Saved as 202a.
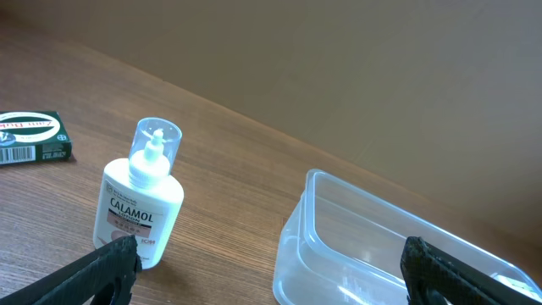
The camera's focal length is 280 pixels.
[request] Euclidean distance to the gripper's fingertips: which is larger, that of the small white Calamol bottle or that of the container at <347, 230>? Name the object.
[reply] the container
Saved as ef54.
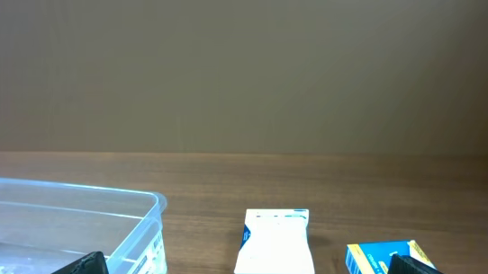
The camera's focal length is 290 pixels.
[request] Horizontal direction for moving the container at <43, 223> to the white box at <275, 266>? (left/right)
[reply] right
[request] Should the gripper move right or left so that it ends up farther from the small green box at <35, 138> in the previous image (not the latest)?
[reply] right
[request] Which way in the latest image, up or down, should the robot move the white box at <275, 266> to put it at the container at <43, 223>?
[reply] up
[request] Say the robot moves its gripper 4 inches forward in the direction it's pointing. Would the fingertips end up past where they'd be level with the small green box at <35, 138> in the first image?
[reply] no
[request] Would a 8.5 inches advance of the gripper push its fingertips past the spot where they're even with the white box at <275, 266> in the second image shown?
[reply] yes
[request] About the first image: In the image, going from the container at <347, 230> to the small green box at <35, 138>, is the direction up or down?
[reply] up
